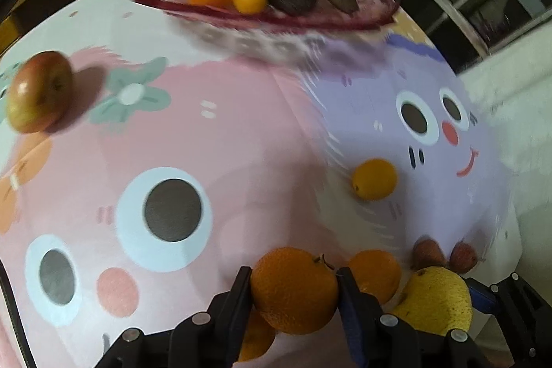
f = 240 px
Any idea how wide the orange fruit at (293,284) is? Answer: 0.038 m.
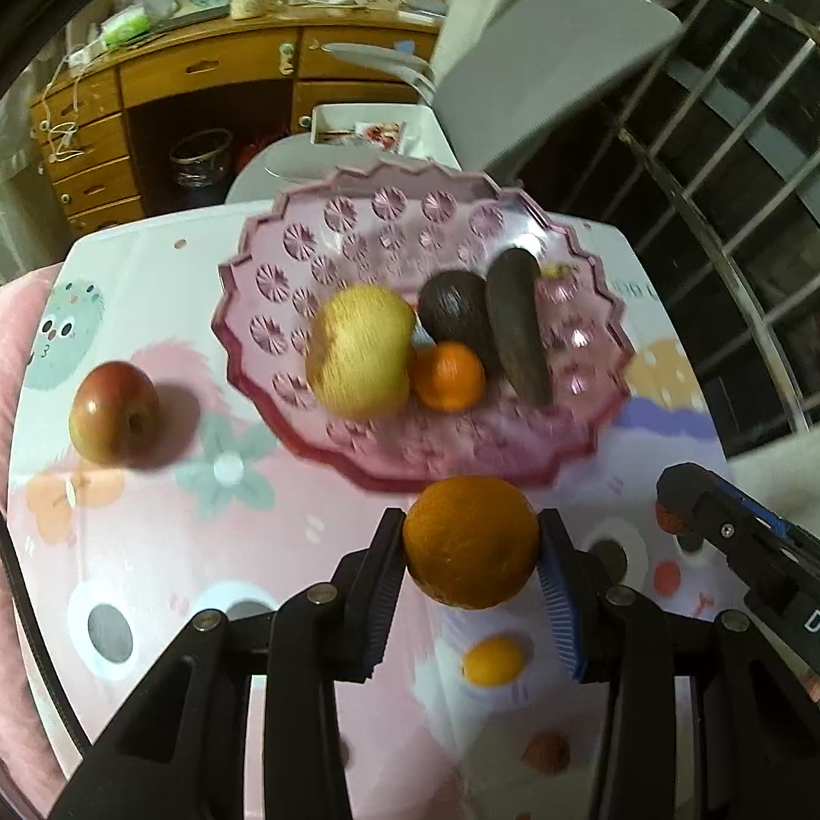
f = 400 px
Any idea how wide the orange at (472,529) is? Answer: 0.037 m.
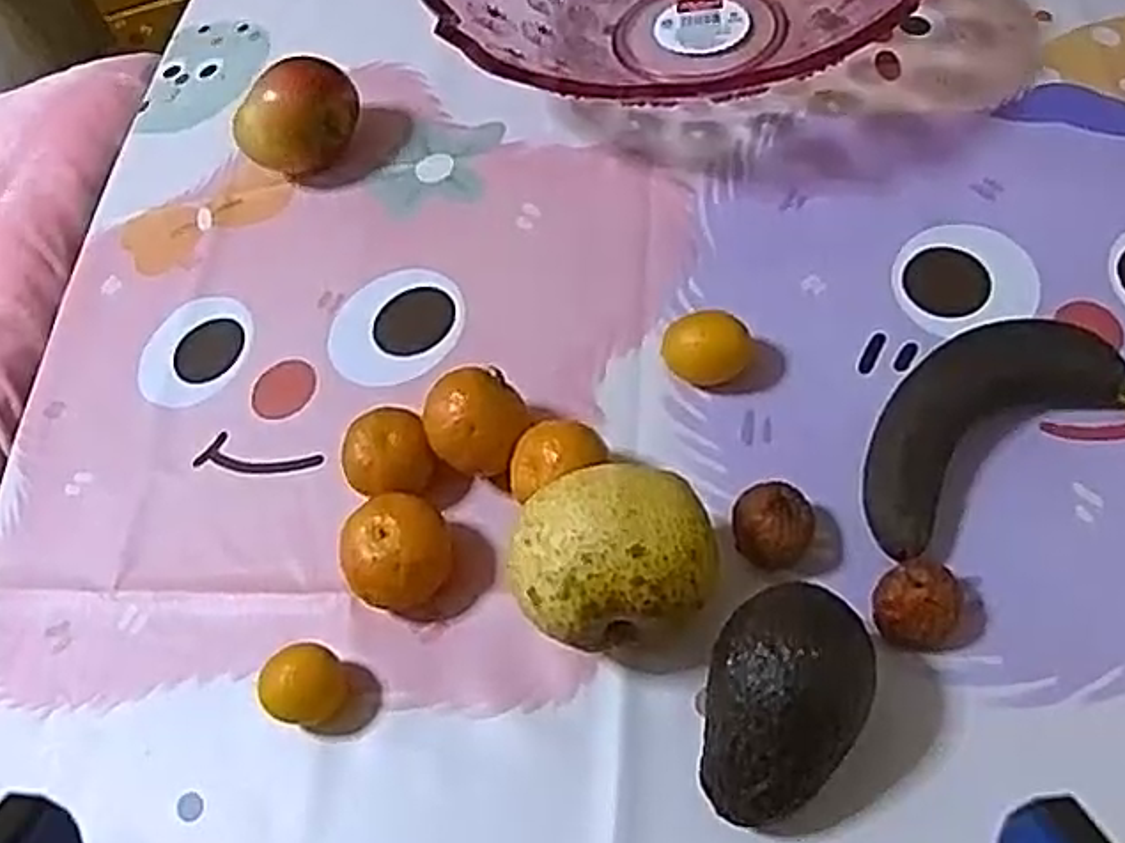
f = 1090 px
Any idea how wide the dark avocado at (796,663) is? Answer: 0.055 m.
